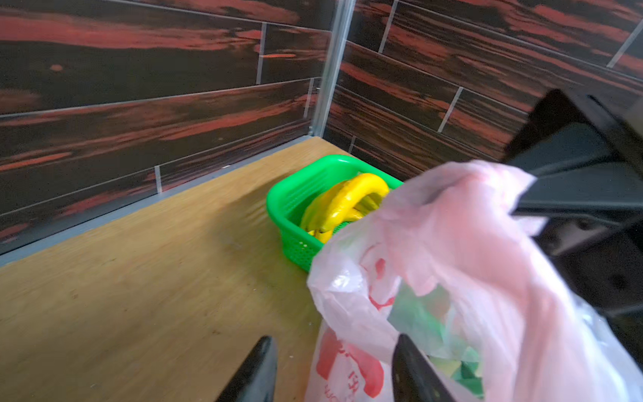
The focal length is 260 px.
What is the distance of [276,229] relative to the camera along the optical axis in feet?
1.52

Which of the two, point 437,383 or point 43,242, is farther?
point 43,242

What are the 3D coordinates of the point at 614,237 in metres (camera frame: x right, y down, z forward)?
(0.135, 0.016, 0.111)

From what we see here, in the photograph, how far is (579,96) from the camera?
125 mm

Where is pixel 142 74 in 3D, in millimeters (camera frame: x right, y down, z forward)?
(-247, -163, 368)

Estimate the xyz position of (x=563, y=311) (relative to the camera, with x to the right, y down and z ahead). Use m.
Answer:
(0.070, 0.030, 0.070)

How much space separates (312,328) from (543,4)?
2.267ft

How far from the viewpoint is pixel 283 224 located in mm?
338

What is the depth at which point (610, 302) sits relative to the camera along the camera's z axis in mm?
114

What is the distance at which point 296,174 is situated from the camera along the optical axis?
42.9cm

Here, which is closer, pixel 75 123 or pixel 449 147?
pixel 75 123

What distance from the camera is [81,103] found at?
331 millimetres

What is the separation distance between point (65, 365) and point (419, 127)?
74.9 cm

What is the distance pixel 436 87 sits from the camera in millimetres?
627

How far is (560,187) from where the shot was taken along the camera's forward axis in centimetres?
10.0

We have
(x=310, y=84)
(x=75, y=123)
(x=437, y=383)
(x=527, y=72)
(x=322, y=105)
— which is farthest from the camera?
(x=322, y=105)

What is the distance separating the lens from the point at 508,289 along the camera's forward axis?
0.08 metres

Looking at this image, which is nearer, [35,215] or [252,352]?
[252,352]

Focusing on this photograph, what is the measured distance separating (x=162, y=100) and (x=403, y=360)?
0.47m

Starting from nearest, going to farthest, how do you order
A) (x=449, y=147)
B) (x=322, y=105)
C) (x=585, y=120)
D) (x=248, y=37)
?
(x=585, y=120) → (x=248, y=37) → (x=449, y=147) → (x=322, y=105)

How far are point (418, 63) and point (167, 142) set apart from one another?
1.905 ft

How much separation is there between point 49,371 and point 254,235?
259 millimetres

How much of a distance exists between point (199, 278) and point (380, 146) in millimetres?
590
